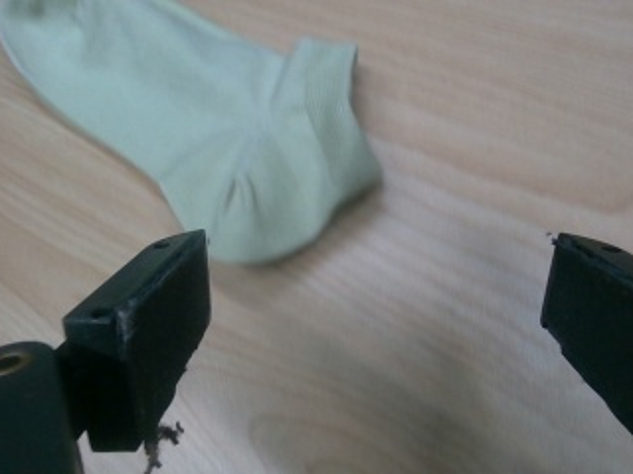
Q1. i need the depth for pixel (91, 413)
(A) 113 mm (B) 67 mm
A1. (B)

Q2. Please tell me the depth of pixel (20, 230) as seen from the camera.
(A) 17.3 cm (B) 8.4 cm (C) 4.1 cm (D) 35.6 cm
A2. (A)

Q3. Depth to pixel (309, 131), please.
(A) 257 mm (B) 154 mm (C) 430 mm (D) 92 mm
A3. (B)

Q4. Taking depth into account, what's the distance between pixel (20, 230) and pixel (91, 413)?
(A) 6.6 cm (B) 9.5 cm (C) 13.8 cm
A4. (C)

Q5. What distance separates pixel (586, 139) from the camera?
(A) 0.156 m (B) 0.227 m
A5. (A)

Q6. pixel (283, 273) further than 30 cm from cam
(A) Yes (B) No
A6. (B)

